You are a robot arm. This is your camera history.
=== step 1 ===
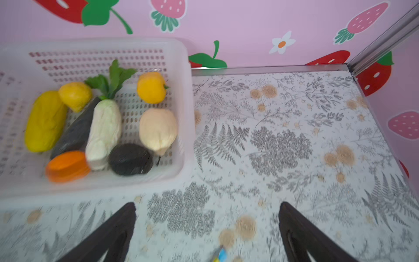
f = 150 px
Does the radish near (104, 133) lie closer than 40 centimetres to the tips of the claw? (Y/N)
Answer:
Y
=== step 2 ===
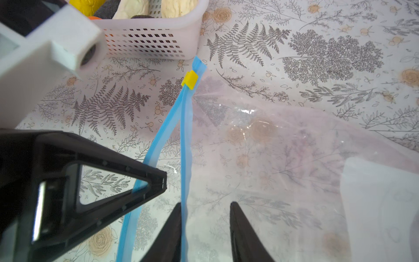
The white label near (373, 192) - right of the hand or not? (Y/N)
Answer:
Y
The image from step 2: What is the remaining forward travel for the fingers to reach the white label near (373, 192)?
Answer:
roughly 7.1 centimetres
